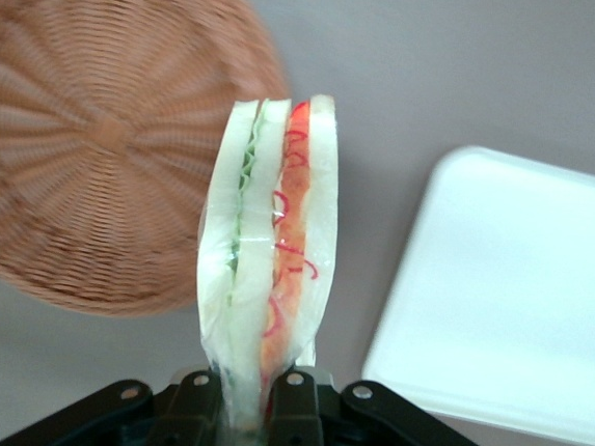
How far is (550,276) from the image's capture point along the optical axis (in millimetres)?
378

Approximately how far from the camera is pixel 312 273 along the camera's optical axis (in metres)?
0.131

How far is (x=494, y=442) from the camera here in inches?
17.36

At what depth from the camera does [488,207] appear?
357 mm

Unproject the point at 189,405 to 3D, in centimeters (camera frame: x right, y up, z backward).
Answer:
(-2.8, -4.7, -10.4)

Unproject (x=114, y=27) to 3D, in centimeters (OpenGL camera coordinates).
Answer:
(-13.9, 14.9, -30.0)

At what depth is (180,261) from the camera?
34.5 cm

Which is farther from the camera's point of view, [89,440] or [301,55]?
[301,55]

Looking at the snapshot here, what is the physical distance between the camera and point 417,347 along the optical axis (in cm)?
40.3

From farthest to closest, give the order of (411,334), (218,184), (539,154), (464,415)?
1. (464,415)
2. (411,334)
3. (539,154)
4. (218,184)

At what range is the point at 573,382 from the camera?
41.4 centimetres

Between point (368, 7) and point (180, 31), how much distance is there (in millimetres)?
145

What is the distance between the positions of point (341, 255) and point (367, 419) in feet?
0.900

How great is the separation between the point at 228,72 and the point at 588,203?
327mm

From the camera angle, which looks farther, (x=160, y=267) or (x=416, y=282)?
(x=416, y=282)

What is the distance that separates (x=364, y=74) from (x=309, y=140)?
0.191 m

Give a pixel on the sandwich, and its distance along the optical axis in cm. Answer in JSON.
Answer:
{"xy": [269, 266], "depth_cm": 13.1}

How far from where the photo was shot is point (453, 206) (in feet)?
1.170
